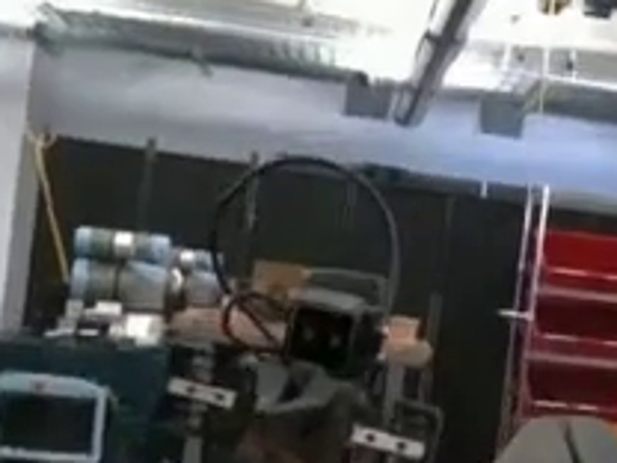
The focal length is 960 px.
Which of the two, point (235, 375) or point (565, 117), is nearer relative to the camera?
point (235, 375)

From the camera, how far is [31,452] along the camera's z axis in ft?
8.773

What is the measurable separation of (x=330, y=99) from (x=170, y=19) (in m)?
0.913

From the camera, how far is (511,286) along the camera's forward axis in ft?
15.860

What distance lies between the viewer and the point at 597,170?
515.9cm

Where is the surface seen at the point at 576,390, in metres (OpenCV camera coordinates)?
(1.306, 0.771, 4.508)

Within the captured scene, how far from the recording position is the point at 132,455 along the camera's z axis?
9.167 ft

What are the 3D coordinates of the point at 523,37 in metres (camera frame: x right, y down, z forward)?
(1.105, -0.992, 4.869)

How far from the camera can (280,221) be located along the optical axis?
15.440 feet

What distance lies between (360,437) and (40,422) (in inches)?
88.37

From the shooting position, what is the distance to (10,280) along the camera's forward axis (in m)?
5.135

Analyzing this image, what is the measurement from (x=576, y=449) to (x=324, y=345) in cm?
54.6

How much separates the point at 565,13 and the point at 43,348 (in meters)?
3.205

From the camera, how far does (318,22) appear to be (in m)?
4.994

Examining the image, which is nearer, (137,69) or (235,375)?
(235,375)

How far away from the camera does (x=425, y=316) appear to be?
15.885 ft

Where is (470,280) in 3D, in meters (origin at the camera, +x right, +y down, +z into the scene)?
(0.833, 0.251, 4.857)

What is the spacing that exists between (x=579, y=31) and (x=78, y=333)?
10.272 feet

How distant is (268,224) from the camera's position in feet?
15.438

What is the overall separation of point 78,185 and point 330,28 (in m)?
1.469
